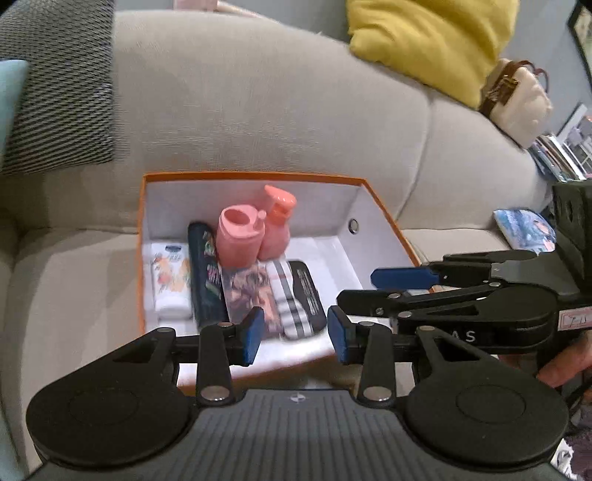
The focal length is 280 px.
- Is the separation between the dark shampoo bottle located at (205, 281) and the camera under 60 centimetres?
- Yes
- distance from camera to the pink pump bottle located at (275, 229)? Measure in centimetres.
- Close to 34.4 centimetres.
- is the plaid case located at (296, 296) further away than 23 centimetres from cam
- Yes
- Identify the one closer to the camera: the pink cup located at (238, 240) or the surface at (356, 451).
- The surface at (356, 451) is nearer.
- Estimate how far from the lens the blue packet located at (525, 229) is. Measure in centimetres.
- Estimated at 61.7 centimetres.
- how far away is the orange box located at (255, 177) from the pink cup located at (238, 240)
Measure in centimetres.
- Roughly 7.6 centimetres in a straight line.
